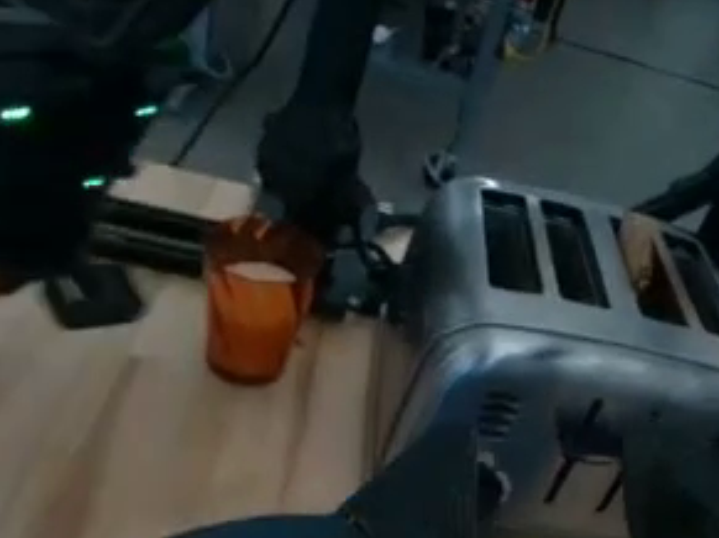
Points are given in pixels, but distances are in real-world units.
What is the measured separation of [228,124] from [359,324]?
91.05 inches

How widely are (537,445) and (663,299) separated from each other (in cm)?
14.7

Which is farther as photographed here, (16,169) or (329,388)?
(329,388)

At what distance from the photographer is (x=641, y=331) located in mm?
508

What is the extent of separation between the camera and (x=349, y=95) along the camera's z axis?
2.213 feet

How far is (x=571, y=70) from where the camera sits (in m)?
4.34

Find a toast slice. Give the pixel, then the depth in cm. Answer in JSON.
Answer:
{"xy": [646, 262], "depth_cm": 57.5}

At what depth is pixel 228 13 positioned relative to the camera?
3667 mm

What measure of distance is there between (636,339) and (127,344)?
1.338 feet

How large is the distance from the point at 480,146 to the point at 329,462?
2729 millimetres

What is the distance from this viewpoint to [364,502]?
7.8 centimetres

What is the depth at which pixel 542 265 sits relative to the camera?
554mm

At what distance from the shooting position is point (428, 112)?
3386 mm

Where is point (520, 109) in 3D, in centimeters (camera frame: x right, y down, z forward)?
(74.5, -73.2, 367.0)

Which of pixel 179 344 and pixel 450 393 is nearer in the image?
pixel 450 393

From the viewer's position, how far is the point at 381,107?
10.885ft

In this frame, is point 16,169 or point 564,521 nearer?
point 16,169

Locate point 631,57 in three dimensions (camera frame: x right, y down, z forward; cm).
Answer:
(165.6, -129.0, 476.1)
